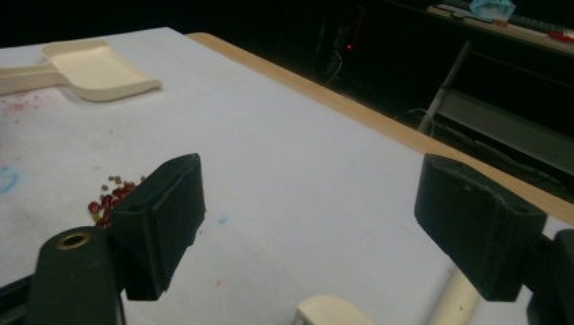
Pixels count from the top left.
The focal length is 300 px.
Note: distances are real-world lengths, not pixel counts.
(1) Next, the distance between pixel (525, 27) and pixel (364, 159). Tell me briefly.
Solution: I get 117.8 cm.
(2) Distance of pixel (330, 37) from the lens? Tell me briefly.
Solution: The camera is 184.8 cm from pixel (330, 37).
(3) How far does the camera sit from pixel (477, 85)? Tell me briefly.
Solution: Depth: 144.5 cm.
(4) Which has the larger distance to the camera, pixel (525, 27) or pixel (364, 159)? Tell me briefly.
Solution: It would be pixel (525, 27).
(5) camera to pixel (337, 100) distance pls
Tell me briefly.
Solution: The depth is 53.2 cm.
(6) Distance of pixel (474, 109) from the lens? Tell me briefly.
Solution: Roughly 149.7 cm.
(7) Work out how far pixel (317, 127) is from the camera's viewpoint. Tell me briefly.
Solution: Close to 41.6 cm.
